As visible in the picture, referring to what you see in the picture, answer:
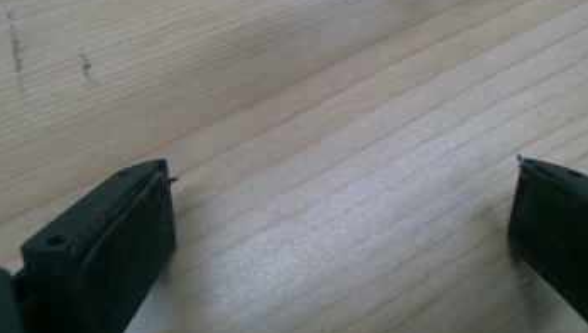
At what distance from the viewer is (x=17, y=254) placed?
98mm

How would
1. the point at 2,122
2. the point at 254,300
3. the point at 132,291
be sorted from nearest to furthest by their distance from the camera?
the point at 132,291 < the point at 254,300 < the point at 2,122

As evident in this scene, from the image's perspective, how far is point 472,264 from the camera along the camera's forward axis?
93 mm

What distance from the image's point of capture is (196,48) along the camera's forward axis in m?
0.12

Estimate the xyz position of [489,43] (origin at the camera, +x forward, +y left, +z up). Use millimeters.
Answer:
(121, -66, 42)

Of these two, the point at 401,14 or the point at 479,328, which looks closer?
the point at 479,328

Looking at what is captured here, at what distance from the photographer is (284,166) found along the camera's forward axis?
106 mm

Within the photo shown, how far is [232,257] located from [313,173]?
0.03 metres

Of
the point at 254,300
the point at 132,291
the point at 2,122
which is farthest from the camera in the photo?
the point at 2,122

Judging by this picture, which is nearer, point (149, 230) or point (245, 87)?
point (149, 230)

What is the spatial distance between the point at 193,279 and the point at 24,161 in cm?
6.3

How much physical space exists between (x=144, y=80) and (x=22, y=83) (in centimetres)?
4.0

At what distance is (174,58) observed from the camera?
0.401ft

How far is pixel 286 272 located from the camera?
0.09 metres

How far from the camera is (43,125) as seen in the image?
0.11m

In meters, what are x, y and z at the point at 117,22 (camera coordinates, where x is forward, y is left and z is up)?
(0.129, 0.063, 0.051)

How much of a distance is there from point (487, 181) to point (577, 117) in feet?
0.12

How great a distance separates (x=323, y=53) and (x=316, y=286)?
7.4 centimetres

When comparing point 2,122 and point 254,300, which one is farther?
point 2,122

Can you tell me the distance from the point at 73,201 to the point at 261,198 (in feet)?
0.17

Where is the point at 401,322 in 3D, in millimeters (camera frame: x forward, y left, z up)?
(89, -26, -37)

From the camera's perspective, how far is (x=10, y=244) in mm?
99

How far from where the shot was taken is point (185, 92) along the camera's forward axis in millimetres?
117
